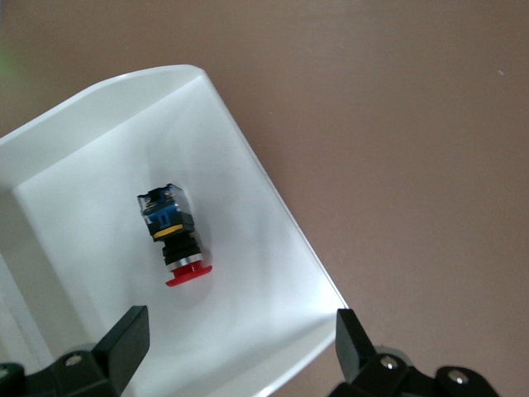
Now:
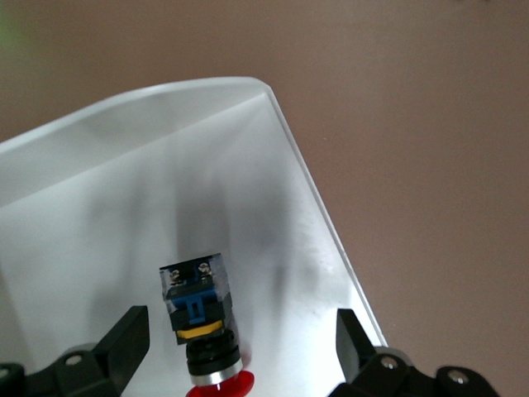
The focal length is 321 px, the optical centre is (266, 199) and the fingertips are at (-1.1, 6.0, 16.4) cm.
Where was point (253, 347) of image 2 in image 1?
[212, 250]
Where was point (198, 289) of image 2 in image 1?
[164, 206]
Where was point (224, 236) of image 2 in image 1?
[183, 177]
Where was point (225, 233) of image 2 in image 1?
[184, 175]
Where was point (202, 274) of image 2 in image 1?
[166, 196]
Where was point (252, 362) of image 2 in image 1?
[213, 261]
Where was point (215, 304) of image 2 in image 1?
[176, 214]
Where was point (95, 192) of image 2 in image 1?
[87, 163]
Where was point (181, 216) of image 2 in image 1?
[151, 167]
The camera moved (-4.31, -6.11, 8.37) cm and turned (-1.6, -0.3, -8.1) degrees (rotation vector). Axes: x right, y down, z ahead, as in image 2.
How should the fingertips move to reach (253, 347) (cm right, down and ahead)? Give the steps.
In image 1: (212, 250)
Lens distortion: small
Without the rotation = (212, 250) rotated by (1.6, 0.3, 8.1) degrees = (208, 233)
Parallax in y = 233 - 347 = -114 px
Pixels from centre = 233 - 199 = 34 px
Depth = (focal length * move down - pixels from centre * move ahead) / parallax = (321 * (-6.11) - 34 * 8.37) / (-114) = (-1961.31 - 284.58) / (-114) = -2245.89 / (-114) = 19.7 cm
Right of the camera = (x - centre x) * depth / focal length = (253 - 266) * 19.7 / 321 = -0.8 cm
Down from the camera = (y - centre y) * depth / focal length = (347 - 199) * 19.7 / 321 = 9.1 cm
From the fingertips = (right, down, depth) - fingertips = (-0.8, 9.1, 19.7) - (-1.1, 6.0, 16.4) = (0.3, 3.1, 3.3) cm
Would closing now pinch that exact spot? no
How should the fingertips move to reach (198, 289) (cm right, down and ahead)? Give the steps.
In image 1: (164, 206)
Lens distortion: small
Without the rotation = (164, 206) rotated by (1.6, 0.3, 8.1) degrees = (166, 183)
Parallax in y = 183 - 289 = -106 px
Pixels from centre = 183 - 199 = -16 px
Depth = (focal length * move down - pixels from centre * move ahead) / parallax = (321 * (-6.11) - (-16) * 8.37) / (-106) = (-1961.31 - (-133.92)) / (-106) = -1827.39 / (-106) = 17.2 cm
Right of the camera = (x - centre x) * depth / focal length = (198 - 266) * 17.2 / 321 = -3.6 cm
Down from the camera = (y - centre y) * depth / focal length = (289 - 199) * 17.2 / 321 = 4.8 cm
From the fingertips = (right, down, depth) - fingertips = (-3.6, 4.8, 17.2) - (-1.1, 6.0, 16.4) = (-2.5, -1.2, 0.8) cm
Would closing now pinch that exact spot? maybe
